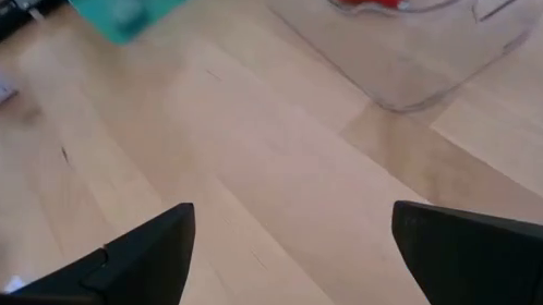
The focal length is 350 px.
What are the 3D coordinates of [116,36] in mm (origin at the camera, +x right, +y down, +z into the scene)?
(-184, -137, 416)

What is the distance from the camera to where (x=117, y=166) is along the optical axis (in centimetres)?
33.0

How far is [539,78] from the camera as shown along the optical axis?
10.54 inches

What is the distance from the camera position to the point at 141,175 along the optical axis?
0.317 metres

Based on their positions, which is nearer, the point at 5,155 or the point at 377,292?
the point at 377,292

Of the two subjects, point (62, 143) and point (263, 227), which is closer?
point (263, 227)

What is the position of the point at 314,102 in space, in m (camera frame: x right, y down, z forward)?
(0.037, -0.043, 0.309)

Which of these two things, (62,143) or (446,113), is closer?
(446,113)

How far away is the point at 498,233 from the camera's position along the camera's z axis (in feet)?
0.237

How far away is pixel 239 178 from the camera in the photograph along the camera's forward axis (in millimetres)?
290

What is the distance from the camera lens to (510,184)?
23.5 centimetres

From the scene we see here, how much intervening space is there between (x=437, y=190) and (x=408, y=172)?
2.3cm

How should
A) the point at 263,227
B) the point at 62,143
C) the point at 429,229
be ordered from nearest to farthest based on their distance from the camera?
the point at 429,229 → the point at 263,227 → the point at 62,143

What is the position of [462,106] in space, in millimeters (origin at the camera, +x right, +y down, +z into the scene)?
(146, -35, 272)

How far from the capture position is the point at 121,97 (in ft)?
1.239

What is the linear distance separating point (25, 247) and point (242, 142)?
0.217 m

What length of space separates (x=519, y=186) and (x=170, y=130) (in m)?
0.281

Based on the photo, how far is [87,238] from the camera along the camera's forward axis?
0.975 feet

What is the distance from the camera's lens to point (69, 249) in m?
0.296

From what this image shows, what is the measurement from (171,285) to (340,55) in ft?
0.939

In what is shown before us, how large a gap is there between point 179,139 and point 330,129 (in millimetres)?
139

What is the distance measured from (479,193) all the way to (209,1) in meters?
0.351

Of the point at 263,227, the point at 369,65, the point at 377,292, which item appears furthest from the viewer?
the point at 369,65
